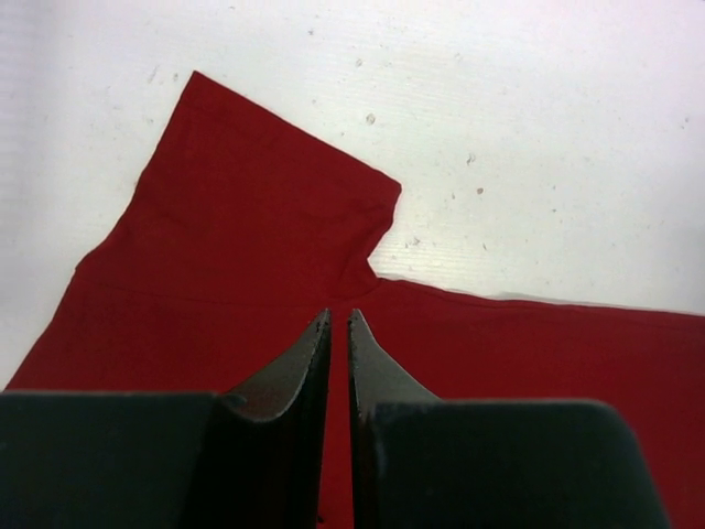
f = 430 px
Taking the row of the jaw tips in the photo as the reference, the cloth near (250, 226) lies above it.
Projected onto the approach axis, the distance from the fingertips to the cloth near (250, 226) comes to 6 inches.
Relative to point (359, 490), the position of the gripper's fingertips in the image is higher.
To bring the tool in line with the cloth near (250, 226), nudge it left.
